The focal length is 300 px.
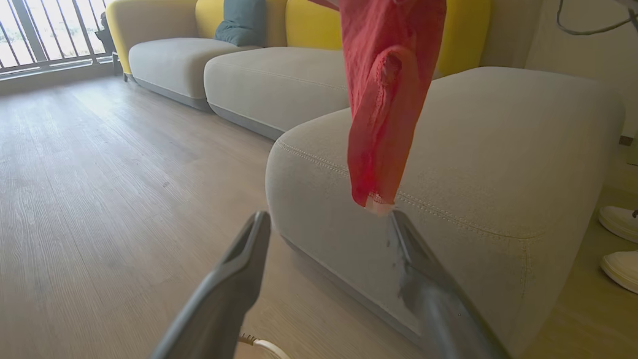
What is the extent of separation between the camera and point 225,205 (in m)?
1.032

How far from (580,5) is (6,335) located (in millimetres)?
2213

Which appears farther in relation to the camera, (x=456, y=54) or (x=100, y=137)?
(x=100, y=137)

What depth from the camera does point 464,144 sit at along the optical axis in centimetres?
50.1

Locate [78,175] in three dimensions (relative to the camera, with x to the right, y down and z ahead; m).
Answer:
(-0.978, -0.017, 1.256)

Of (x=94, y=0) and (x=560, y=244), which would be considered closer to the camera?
(x=560, y=244)

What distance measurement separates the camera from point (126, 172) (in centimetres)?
125.9

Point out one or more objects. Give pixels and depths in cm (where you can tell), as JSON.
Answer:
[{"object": "yellow-backed sofa", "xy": [265, 77], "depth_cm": 126.5}, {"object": "seat", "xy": [498, 143], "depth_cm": 50.2}, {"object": "jersey", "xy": [388, 95]}]

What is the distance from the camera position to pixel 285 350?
0.588 m

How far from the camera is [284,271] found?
30.28 inches

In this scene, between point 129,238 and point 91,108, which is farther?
point 91,108

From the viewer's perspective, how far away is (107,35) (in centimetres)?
268.6

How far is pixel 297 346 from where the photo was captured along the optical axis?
59.5cm

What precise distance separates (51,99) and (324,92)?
2.428m

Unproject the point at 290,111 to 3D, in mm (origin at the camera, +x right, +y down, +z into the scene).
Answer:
(-113, -267, 1215)

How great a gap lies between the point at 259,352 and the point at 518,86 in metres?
0.933

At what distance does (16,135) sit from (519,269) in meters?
2.367

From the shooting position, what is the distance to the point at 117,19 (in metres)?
2.288
